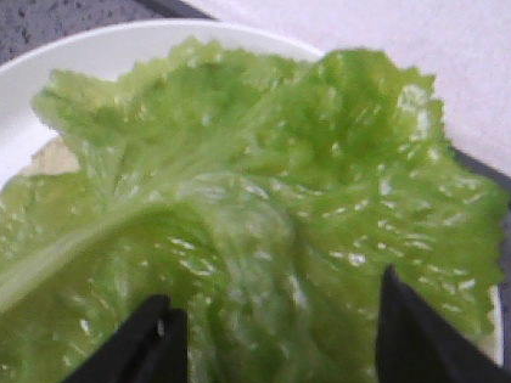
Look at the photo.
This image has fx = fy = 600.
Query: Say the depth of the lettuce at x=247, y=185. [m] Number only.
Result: 0.148
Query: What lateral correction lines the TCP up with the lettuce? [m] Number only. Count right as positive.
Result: -0.008
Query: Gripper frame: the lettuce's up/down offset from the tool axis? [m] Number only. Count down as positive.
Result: -0.016
